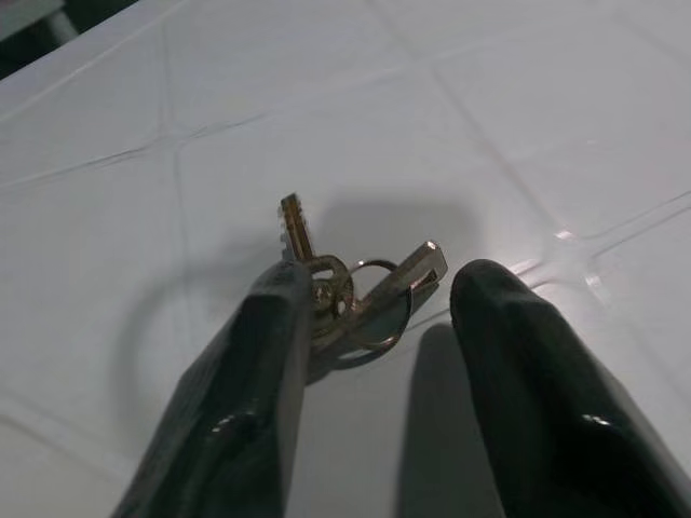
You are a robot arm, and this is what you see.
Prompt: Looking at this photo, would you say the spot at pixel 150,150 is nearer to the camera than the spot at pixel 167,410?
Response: No

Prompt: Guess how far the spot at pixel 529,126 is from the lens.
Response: Somewhere near 161mm.

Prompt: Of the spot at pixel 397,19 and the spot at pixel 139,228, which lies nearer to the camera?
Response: The spot at pixel 139,228, by the look of it.

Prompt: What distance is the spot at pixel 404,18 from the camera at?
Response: 211mm.

